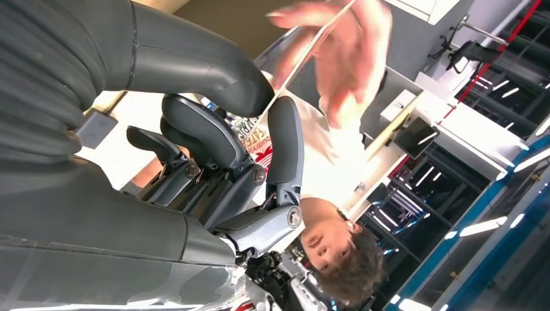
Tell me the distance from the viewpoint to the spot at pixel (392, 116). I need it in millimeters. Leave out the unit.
2507
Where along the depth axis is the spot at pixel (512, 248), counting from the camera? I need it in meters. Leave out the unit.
3.218
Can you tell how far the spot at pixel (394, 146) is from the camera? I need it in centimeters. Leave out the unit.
277.0
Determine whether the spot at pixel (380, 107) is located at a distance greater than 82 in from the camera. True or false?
True
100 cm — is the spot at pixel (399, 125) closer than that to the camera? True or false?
False
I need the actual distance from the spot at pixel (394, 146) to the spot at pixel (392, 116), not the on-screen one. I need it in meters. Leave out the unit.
0.396
